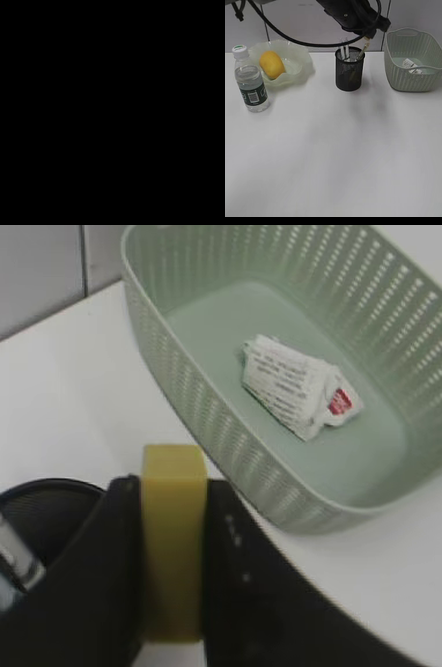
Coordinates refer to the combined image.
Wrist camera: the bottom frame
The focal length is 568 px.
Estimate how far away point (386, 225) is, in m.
0.482
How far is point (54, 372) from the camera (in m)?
0.385
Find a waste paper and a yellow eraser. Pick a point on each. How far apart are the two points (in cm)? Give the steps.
Waste paper: at (299, 386), depth ≈ 35.5 cm
Yellow eraser: at (171, 541), depth ≈ 10.5 cm
Difference across the image ≈ 8.8 cm
Depth difference = 35.5 − 10.5 = 25.0 cm
Total distance = √(difference across the image² + depth difference²) = √(8.8² + 25.0²) = 26.5 cm
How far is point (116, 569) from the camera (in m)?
0.083
